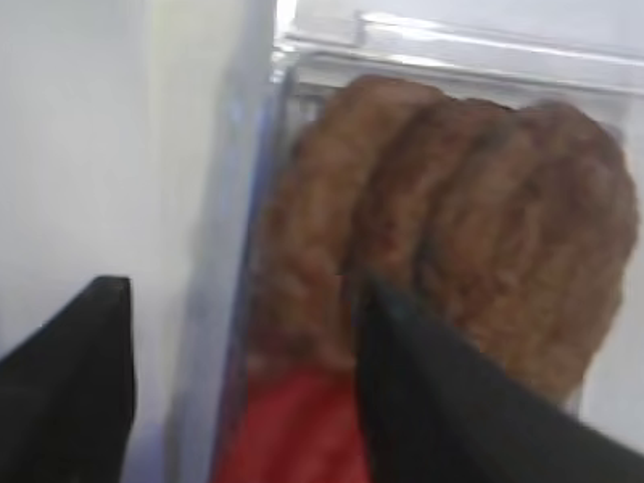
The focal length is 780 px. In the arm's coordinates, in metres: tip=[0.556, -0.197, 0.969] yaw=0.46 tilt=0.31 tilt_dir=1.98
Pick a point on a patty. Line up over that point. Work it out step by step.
Patty: at (309, 210)
Spot straight below the gripper: (241, 271)
Error right in the picture ≈ 0.018 m
Error up in the picture ≈ 0.018 m
Picture right, in the arm's axes = (cos(yaw), sin(yaw)) = (cos(0.46), sin(0.46)) = (0.896, 0.444)
Picture up, in the arm's axes = (-sin(yaw), cos(yaw)) = (-0.444, 0.896)
Move = error right · picture right + error up · picture up = 0.018 · (0.896, 0.444) + 0.018 · (-0.444, 0.896) = (0.008, 0.024) m
New position = tip + move = (0.556, -0.197) + (0.008, 0.024) = (0.564, -0.173) m
Distance to move = √(0.008² + 0.024²) = 0.025 m
Lined up before the move (within 0.02 m)? 0.025 ≥ 0.02, so no
